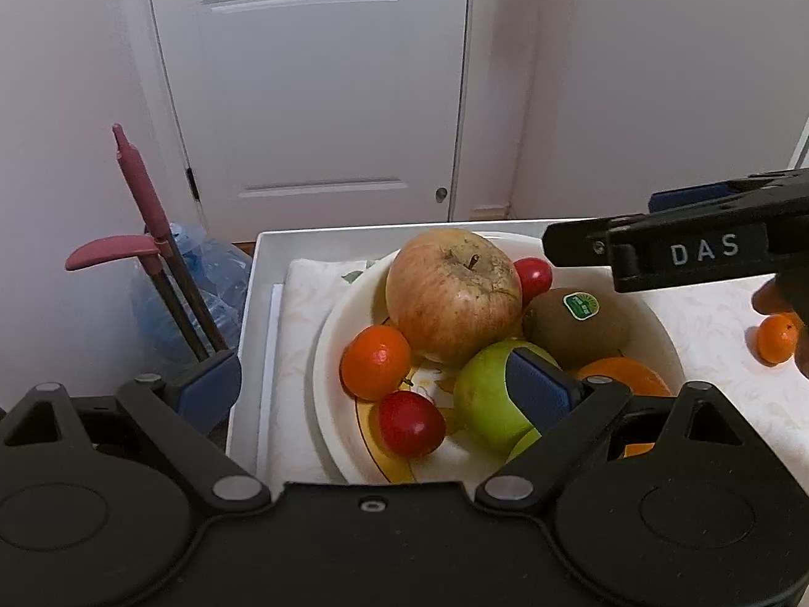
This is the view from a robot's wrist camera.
### A speaker who always confuses left and right asks for 'the left one' of the small orange fruit at x=374, y=364 and the large orange at x=642, y=379 in this picture. Which do they actually want, the small orange fruit at x=374, y=364 or the large orange at x=642, y=379?
the large orange

### When swapping the large orange at x=642, y=379 and the small orange fruit at x=374, y=364, which object travels toward the right of the frame: the small orange fruit at x=374, y=364 or the large orange at x=642, y=379?
the small orange fruit

